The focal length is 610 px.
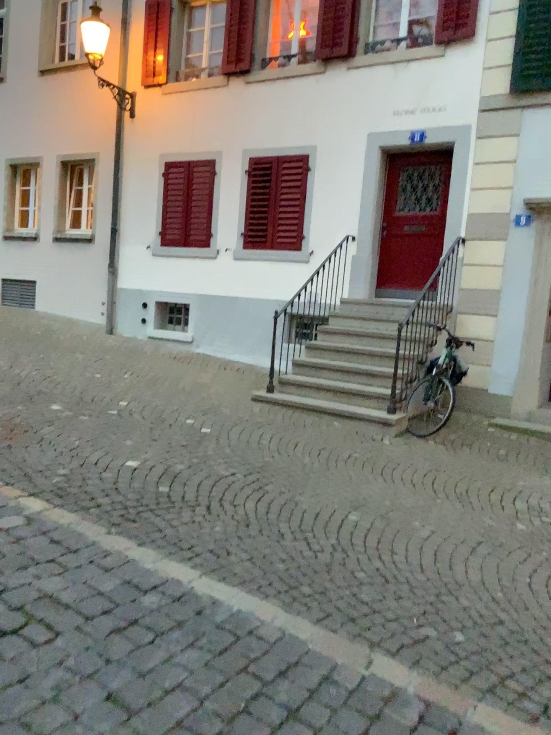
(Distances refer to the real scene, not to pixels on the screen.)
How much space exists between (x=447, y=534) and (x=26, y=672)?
2.75 metres

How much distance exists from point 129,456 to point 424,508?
7.25ft

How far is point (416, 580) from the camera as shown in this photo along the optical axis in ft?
10.7

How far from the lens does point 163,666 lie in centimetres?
218

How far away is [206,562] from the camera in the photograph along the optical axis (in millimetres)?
3092

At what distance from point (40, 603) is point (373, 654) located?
1.37 metres

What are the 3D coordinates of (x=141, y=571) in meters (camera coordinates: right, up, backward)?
(-0.63, -1.00, -2.88)

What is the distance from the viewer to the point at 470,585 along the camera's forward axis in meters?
3.27

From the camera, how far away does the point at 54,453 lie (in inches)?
173

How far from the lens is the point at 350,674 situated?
2.34 m

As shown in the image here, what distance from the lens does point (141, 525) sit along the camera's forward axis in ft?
11.2

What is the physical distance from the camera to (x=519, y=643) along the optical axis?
2.78m

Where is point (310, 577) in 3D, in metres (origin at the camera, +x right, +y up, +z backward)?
(0.18, -1.12, -3.12)

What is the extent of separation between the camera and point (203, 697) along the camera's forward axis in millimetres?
2043

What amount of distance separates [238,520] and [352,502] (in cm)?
97

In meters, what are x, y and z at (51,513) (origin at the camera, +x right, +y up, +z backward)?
(-1.23, -0.85, -3.36)
